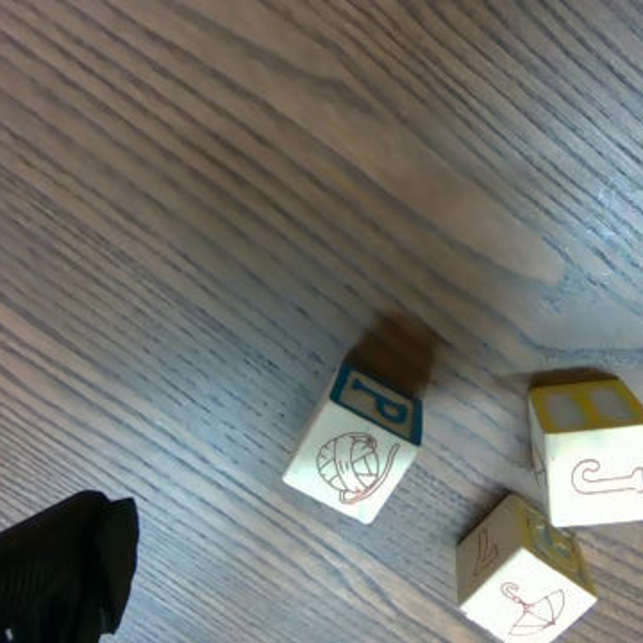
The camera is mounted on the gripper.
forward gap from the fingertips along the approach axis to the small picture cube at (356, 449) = 6 centimetres
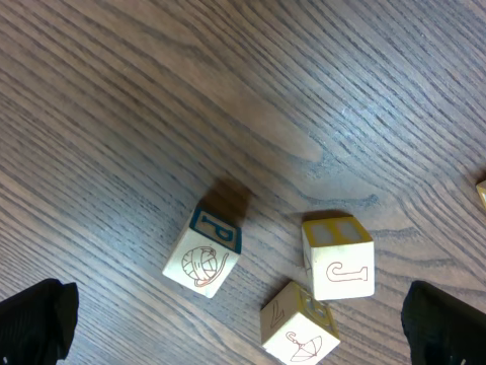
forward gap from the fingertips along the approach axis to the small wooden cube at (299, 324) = 5 centimetres
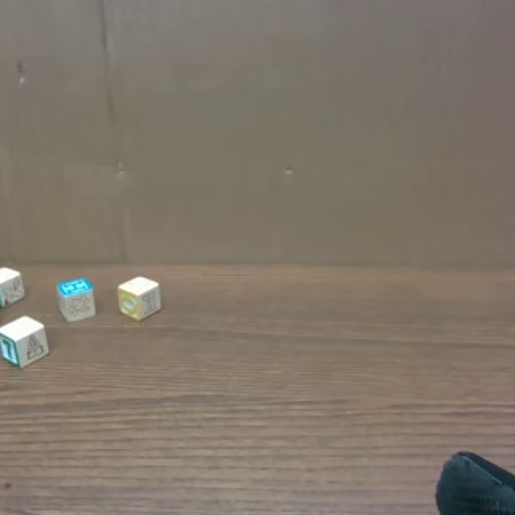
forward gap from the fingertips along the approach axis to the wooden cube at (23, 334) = 32 centimetres
